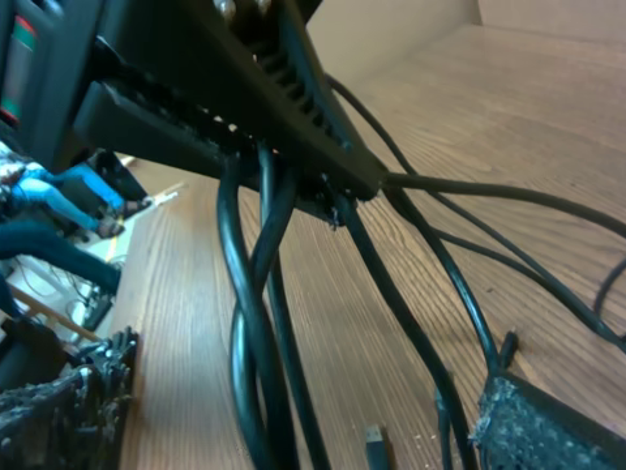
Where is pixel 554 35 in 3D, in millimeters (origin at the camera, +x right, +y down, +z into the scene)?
(374, -308, 660)

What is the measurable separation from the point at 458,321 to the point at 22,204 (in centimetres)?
344.3

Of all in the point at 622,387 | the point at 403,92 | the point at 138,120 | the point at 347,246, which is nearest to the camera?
the point at 138,120

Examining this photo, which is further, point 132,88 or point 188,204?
point 188,204

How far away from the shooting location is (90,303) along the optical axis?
96.51 inches

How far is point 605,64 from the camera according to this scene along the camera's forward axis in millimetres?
543

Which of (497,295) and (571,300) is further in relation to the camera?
(497,295)

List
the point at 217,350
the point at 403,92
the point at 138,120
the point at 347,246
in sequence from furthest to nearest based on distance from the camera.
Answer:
1. the point at 403,92
2. the point at 347,246
3. the point at 217,350
4. the point at 138,120

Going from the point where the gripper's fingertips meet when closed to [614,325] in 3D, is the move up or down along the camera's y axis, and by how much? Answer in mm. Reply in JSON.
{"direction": "down", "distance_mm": 29}

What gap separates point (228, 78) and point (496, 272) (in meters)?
0.346

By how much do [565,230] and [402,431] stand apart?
0.746 feet

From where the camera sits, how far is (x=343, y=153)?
112 millimetres

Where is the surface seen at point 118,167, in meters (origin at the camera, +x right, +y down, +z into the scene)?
(-1.528, -0.526, 3.257)

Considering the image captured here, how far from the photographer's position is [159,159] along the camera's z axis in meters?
0.109

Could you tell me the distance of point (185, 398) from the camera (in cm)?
43.2

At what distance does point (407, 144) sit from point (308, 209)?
52.4 centimetres

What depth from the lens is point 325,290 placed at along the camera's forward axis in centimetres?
46.0

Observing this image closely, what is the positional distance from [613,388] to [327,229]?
1.109 feet

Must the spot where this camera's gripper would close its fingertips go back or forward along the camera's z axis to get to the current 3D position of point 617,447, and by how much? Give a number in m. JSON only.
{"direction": "back", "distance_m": 0.033}

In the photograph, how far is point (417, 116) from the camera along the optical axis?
0.660 metres

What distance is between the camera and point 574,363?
0.967 ft

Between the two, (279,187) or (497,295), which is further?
(497,295)

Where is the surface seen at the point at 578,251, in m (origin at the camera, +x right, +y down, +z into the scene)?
(0.222, 0.014, 0.358)

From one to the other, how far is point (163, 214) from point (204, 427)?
532 mm

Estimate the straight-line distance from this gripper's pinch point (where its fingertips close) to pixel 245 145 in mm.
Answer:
62

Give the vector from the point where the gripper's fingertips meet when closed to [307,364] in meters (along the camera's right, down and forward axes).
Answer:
(-0.003, 0.086, 0.300)

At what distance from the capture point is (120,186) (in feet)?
10.906
